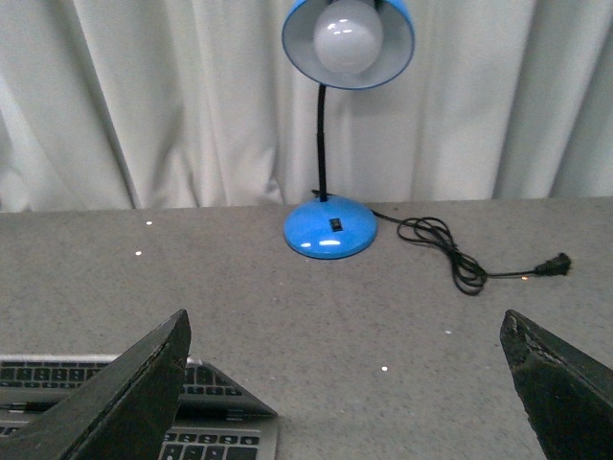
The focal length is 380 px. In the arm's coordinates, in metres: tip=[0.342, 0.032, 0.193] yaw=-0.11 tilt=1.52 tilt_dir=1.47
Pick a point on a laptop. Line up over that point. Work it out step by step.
Laptop: at (222, 424)
Spot straight below the gripper: below the picture
Gap right in the picture ≈ -0.113 m
Gap up in the picture ≈ 0.124 m
Picture right, in the arm's axes = (cos(yaw), sin(yaw)) = (cos(-0.11), sin(-0.11)) = (0.994, -0.110)
Picture up, in the arm's axes = (-sin(yaw), cos(yaw)) = (0.110, 0.994)
Move = gap right × picture right + gap up × picture up = -0.113 × (0.994, -0.110) + 0.124 × (0.110, 0.994) = (-0.099, 0.136) m
Goal = tip + move = (0.342, 0.032) + (-0.099, 0.136) = (0.243, 0.168) m
Length of the move = √((-0.099)² + 0.136²) = 0.168 m
Lined up before moving (within 0.02 m)? 0.168 ≥ 0.02, so no
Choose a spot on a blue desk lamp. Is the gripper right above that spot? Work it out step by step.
Blue desk lamp: at (346, 43)
Spot straight below the gripper: below the picture
Gap right in the picture ≈ 0.026 m
Gap up in the picture ≈ 0.284 m
Picture right, in the arm's axes = (cos(yaw), sin(yaw)) = (cos(-0.11), sin(-0.11)) = (0.994, -0.110)
Picture up, in the arm's axes = (-sin(yaw), cos(yaw)) = (0.110, 0.994)
Move = gap right × picture right + gap up × picture up = 0.026 × (0.994, -0.110) + 0.284 × (0.110, 0.994) = (0.057, 0.279) m
Goal = tip + move = (0.342, 0.032) + (0.057, 0.279) = (0.399, 0.311) m
Length of the move = √(0.057² + 0.279²) = 0.285 m
Lined up (within 0.02 m)? 0.285 ≥ 0.02, so no
